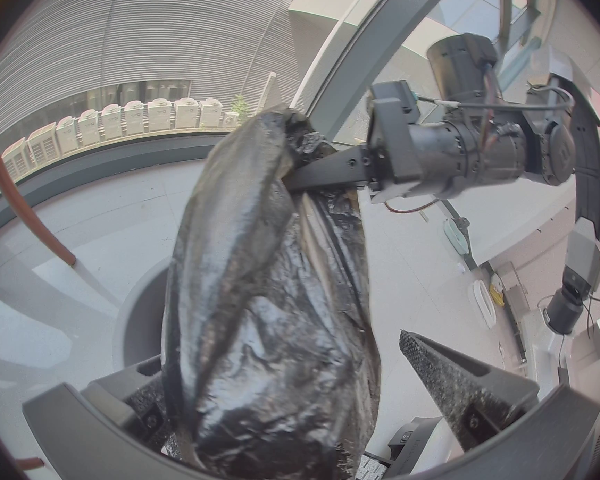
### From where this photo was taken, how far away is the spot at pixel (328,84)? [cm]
Around 62.9 cm.

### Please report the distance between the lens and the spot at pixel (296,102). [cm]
Around 69.0 cm.

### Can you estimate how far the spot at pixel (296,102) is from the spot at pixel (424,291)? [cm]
Around 107.2 cm.

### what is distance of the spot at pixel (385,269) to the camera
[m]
Around 0.691 m.

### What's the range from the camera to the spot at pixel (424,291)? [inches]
Around 29.7 in.

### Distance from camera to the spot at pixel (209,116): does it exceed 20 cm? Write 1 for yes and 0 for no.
1

